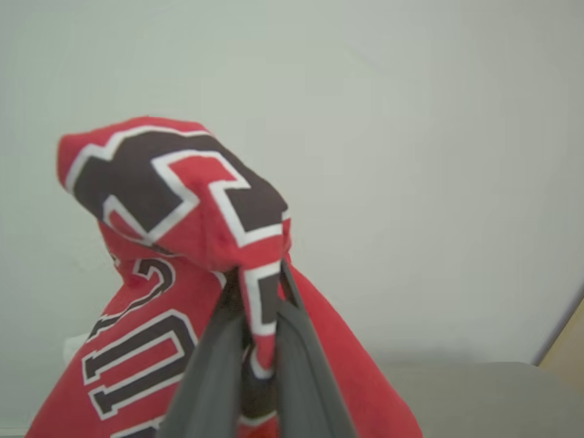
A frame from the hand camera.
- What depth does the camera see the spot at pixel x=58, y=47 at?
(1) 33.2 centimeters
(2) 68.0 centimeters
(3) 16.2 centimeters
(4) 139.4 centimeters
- 1
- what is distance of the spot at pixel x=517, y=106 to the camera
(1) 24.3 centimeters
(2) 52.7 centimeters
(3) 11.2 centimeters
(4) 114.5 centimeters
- 2
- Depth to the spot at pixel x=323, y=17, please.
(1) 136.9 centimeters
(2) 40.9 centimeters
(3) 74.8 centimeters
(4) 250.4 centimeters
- 2
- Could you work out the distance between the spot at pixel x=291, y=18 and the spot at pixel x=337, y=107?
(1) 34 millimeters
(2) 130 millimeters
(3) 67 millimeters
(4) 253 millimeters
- 2
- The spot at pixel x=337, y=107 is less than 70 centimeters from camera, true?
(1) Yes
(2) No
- 1
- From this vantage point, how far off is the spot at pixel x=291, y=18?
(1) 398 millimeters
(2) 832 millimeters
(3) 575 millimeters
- 1
